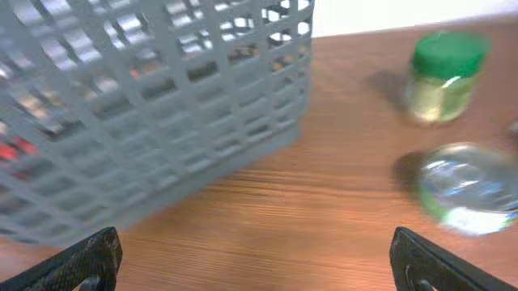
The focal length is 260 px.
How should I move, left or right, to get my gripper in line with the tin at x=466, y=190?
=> Right.
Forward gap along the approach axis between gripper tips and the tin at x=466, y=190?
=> 10.9 cm.
